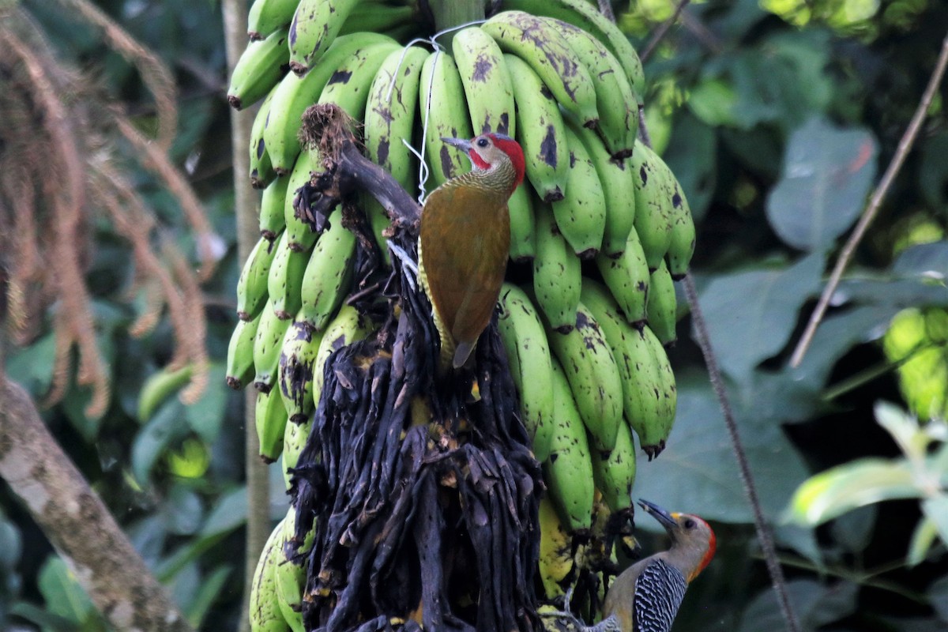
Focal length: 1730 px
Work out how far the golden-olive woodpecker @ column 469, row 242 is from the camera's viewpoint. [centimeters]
125 cm
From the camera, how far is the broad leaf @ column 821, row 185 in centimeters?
194 cm
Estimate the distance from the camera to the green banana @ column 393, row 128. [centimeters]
133 cm
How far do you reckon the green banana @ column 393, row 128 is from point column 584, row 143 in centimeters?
16 cm
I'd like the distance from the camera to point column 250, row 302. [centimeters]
140 cm
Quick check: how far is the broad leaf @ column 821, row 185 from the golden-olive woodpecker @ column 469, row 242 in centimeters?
80 cm
